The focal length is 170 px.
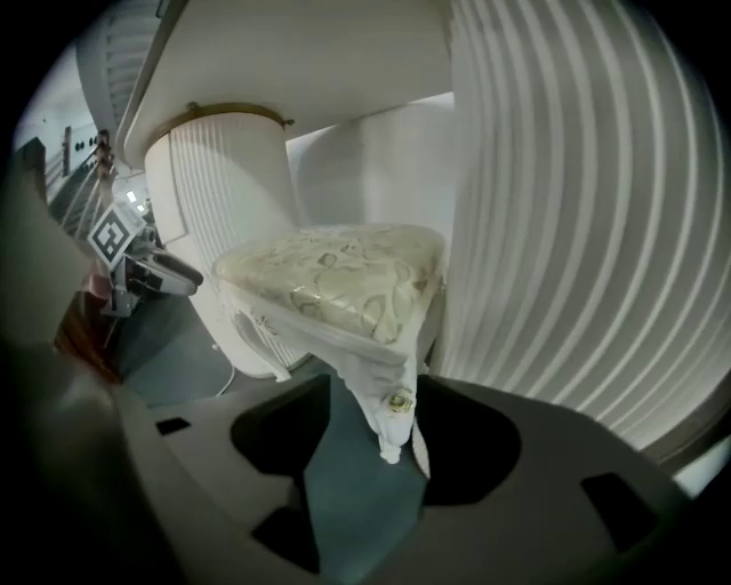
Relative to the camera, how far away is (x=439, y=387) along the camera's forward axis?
0.232 feet

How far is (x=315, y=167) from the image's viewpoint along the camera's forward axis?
50.9 centimetres

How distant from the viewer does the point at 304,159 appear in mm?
496

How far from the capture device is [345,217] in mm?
597
